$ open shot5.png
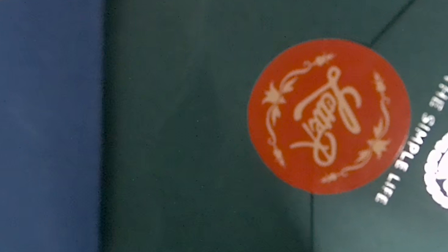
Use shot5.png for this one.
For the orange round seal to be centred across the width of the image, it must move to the left.
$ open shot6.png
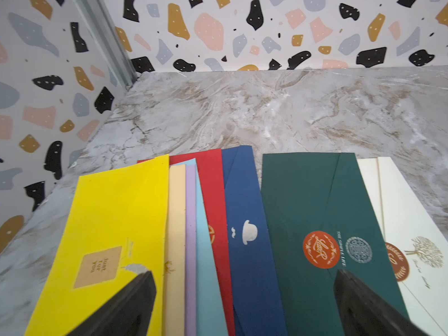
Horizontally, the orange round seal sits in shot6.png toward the right.
